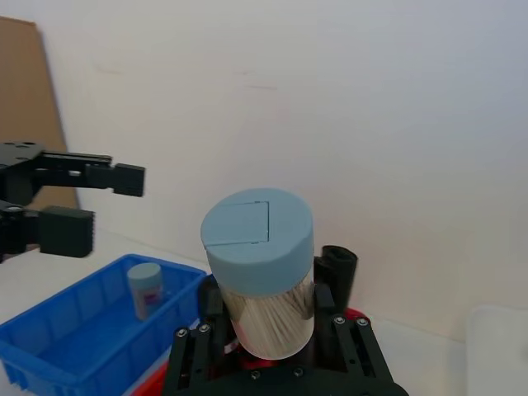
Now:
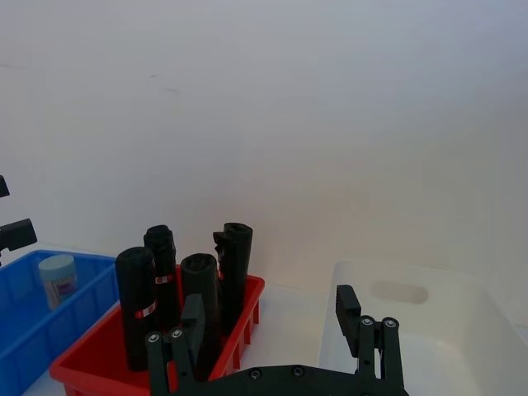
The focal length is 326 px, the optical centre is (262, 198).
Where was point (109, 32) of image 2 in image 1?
[201, 29]
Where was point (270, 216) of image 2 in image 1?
[375, 236]
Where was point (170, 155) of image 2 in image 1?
[260, 160]
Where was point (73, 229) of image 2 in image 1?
[163, 233]
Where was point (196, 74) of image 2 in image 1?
[293, 68]
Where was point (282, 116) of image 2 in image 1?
[398, 115]
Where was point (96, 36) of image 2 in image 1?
[189, 35]
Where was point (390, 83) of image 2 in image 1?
out of view
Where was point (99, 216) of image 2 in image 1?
[187, 222]
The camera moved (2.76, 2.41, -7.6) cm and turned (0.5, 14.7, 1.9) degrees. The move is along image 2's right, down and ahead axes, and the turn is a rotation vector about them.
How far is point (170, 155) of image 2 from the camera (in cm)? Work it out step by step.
Match in image 1: (260, 160)
Lens distortion: small
Corrected for the turn = (260, 160) rotated by (-0.5, -14.7, -1.9) degrees = (173, 163)
Parallax in y = 163 - 155 = 8 px, too small to triangulate
Estimated depth ≈ 60.3 cm
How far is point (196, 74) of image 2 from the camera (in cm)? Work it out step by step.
Match in image 1: (293, 68)
Lens distortion: small
Corrected for the turn = (293, 68) rotated by (-0.5, -14.7, -1.9) degrees = (205, 70)
Parallax in x = 205 - 196 = 9 px, too small to triangulate
Estimated depth ≈ 54.7 cm
